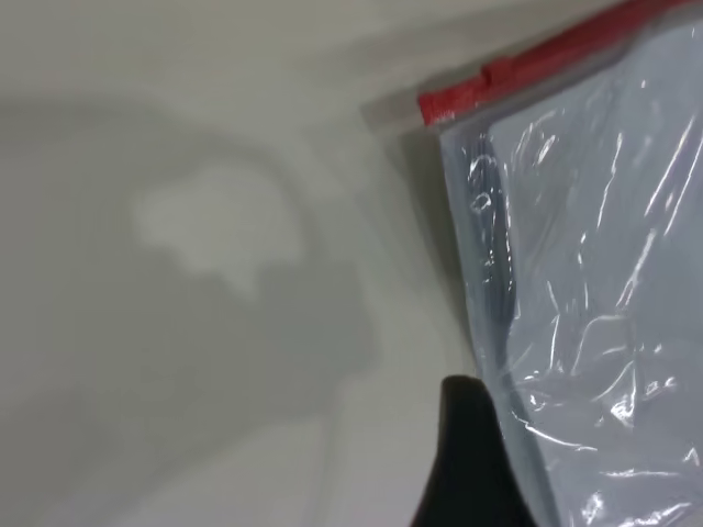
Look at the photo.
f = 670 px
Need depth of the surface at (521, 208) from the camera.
27.5 cm

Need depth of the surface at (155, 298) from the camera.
23.2 cm

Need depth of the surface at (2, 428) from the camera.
21.7 cm

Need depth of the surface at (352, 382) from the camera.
26.2 cm

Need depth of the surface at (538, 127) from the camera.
27.4 cm

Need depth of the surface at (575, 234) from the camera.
28.7 cm

